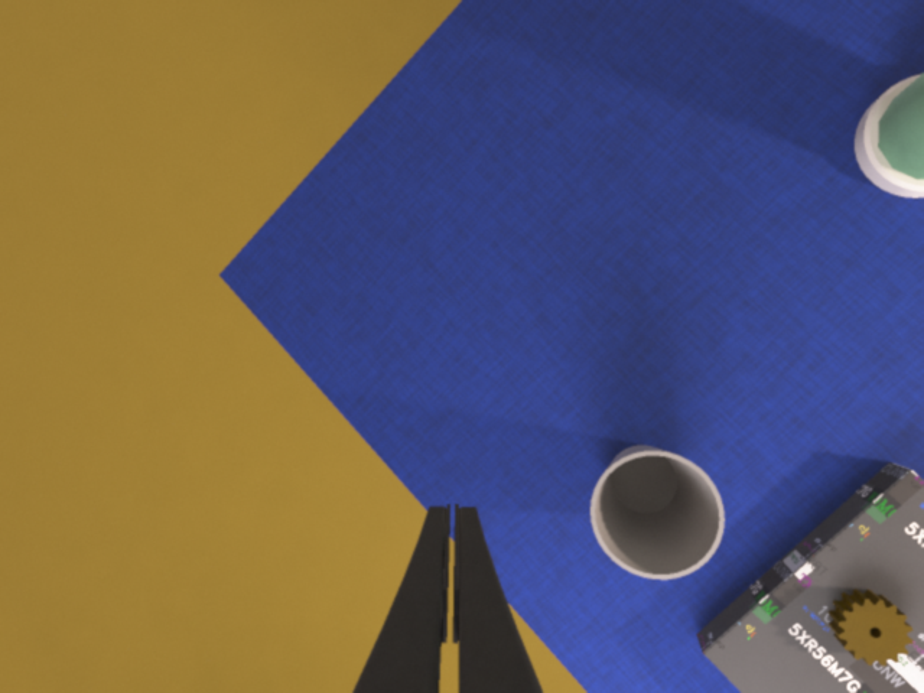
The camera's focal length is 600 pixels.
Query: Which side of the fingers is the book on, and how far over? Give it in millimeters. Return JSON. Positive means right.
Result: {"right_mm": 263}
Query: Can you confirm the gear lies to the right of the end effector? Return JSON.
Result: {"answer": true}
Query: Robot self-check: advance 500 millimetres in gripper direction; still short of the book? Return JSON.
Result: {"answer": false}
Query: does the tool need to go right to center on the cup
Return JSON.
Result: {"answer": true}
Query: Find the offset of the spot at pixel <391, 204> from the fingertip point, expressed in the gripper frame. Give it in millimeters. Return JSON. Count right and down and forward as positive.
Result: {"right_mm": -61, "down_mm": -120, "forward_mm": 429}
